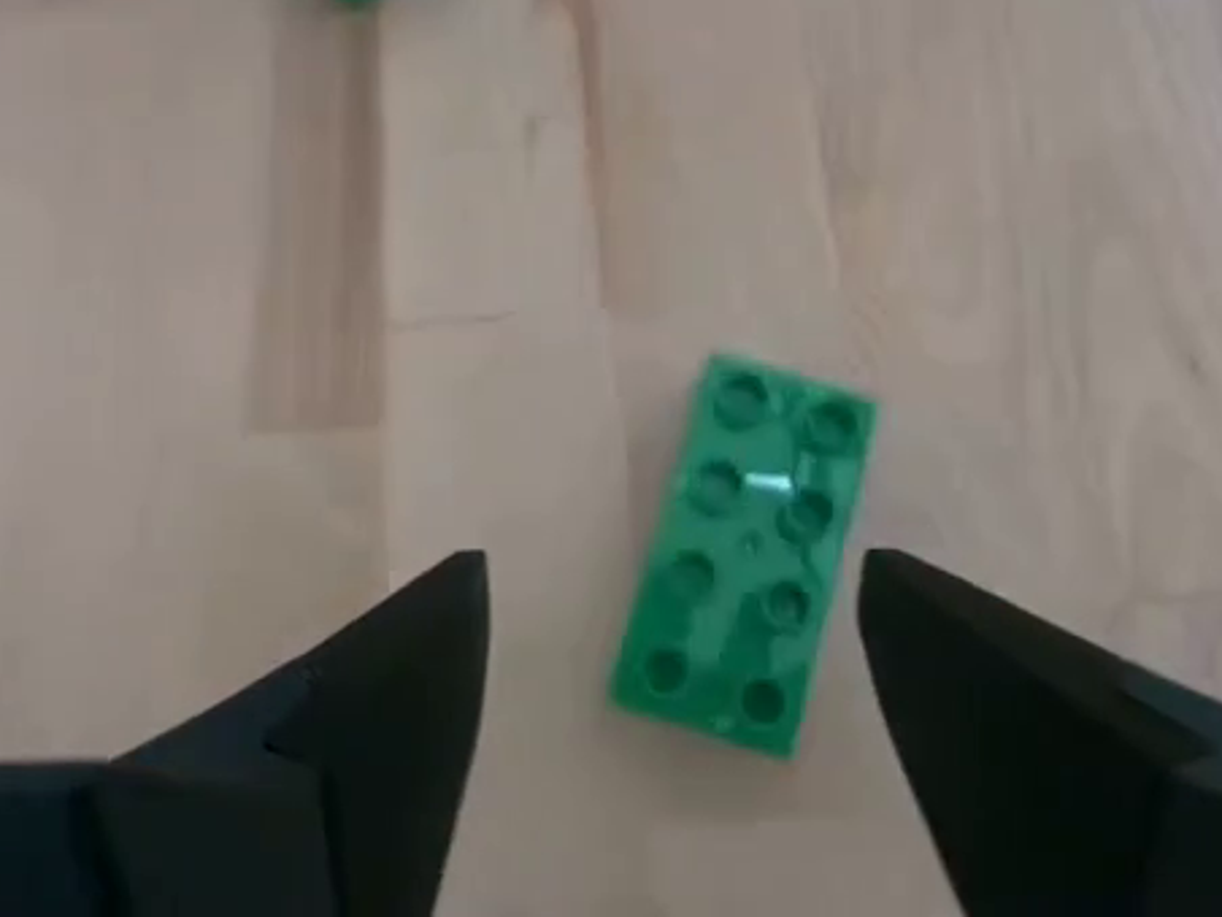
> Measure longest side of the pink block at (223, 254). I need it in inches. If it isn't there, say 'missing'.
missing
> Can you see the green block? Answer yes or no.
Yes
